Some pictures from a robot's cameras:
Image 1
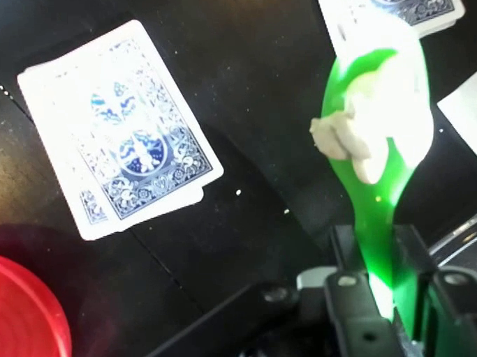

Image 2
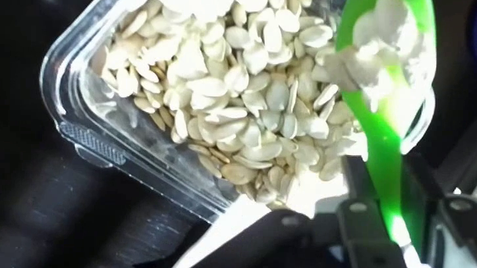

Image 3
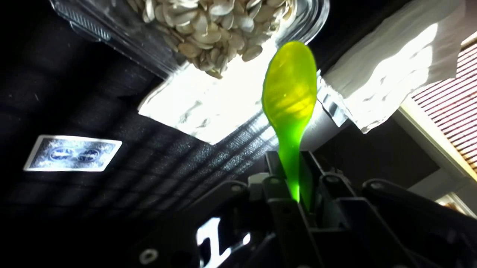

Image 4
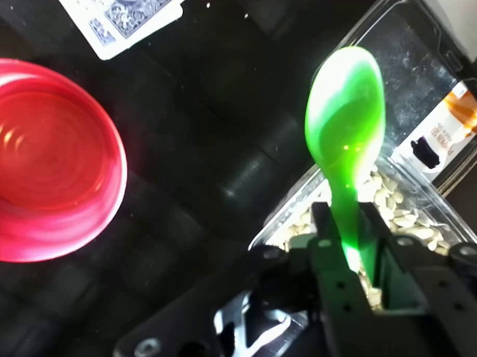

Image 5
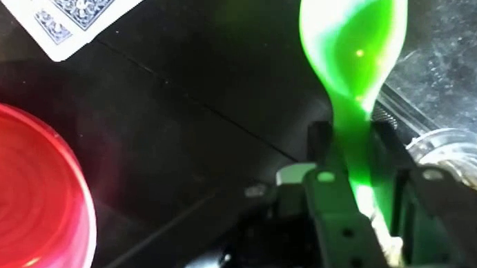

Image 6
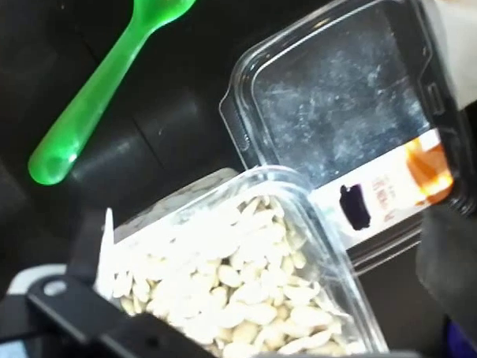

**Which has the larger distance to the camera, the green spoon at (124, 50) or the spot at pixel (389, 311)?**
My answer is the spot at pixel (389, 311).

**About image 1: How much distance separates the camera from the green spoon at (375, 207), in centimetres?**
Approximately 15.1cm.

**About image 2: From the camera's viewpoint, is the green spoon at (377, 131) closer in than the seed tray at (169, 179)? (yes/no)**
yes

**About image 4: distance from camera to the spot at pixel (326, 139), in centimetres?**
I'd say 16.3cm.

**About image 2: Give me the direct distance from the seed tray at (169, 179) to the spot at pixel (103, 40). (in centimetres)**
Straight line: 7.4cm.

